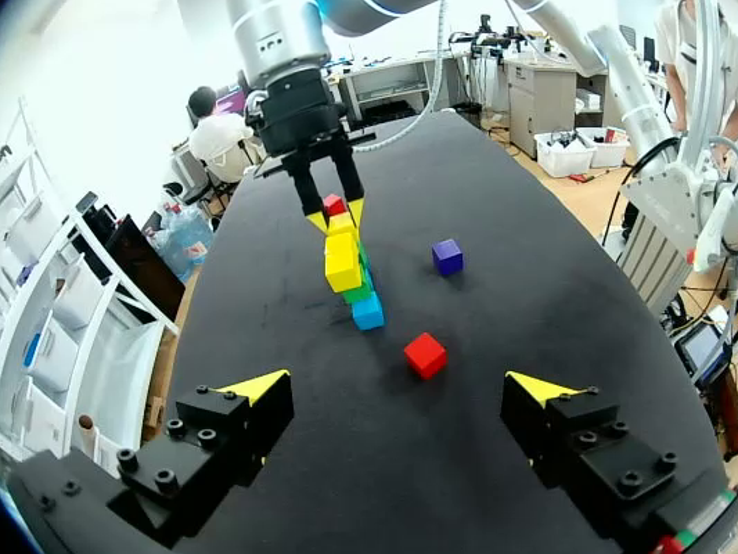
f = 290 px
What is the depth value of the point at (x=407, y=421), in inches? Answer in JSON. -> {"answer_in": 10.2}
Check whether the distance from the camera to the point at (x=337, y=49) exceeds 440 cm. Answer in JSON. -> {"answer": false}
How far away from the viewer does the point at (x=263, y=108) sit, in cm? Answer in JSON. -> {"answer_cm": 25.1}
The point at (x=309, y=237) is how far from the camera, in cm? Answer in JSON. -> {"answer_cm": 50.0}
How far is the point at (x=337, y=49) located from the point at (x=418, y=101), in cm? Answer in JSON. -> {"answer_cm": 104.0}
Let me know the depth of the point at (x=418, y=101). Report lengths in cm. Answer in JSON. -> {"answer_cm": 263.0}
